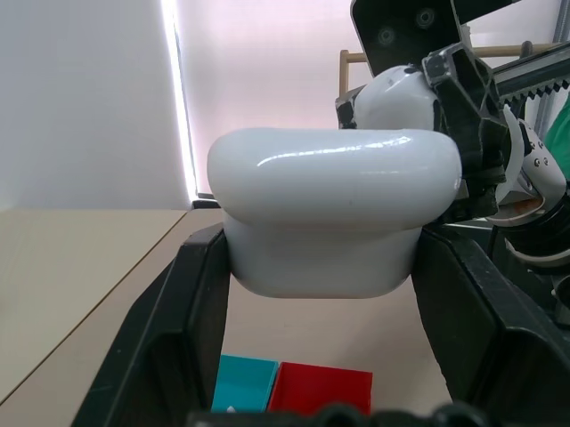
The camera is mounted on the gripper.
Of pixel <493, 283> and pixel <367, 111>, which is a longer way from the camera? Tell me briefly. Probably pixel <367, 111>.
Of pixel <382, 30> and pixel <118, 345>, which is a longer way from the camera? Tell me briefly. Probably pixel <382, 30>.
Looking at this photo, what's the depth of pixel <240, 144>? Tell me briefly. Its depth is about 7.4 centimetres.
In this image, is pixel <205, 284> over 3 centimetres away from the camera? Yes
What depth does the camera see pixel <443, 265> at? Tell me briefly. Pixel <443, 265> sits about 7.7 centimetres away.
